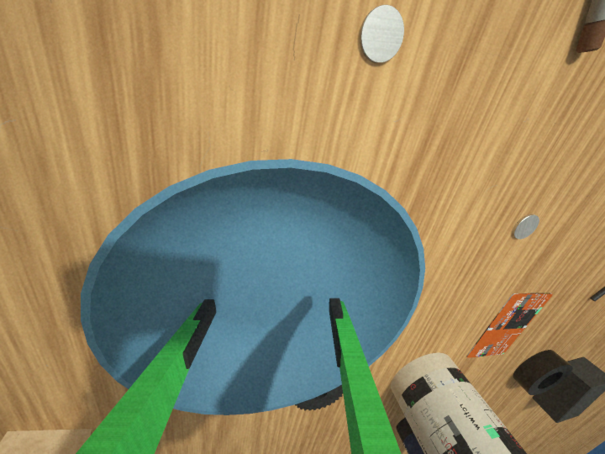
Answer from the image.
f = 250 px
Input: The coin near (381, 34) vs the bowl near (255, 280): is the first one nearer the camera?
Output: Yes
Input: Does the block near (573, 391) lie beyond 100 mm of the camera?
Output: Yes
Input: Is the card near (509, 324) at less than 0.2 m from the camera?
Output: No
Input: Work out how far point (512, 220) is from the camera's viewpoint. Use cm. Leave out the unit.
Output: 17.4
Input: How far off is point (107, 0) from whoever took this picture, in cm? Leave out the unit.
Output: 8.1
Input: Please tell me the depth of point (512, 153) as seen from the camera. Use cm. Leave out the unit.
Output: 14.7
